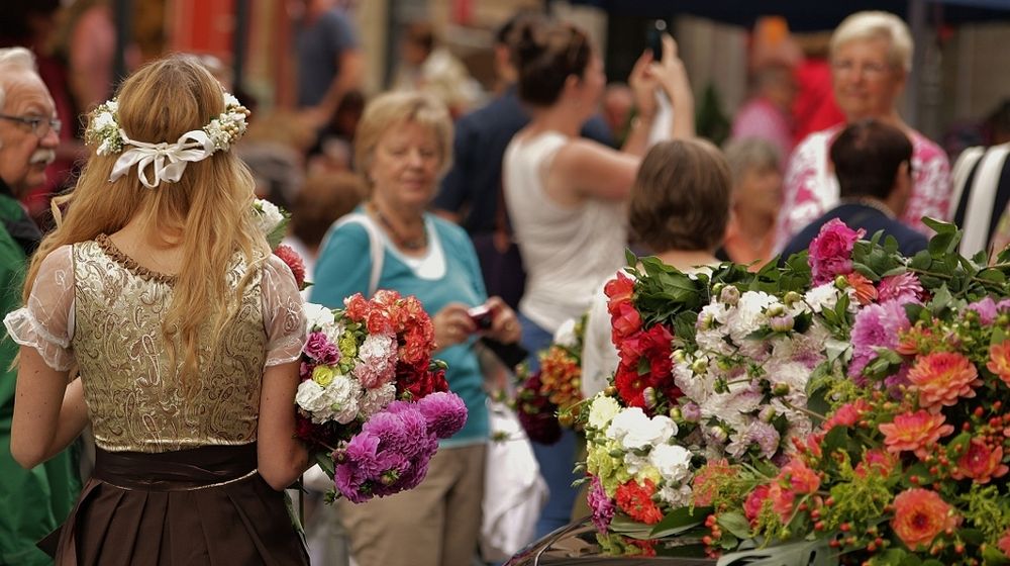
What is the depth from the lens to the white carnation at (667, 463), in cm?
698.4
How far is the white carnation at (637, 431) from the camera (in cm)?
712.5
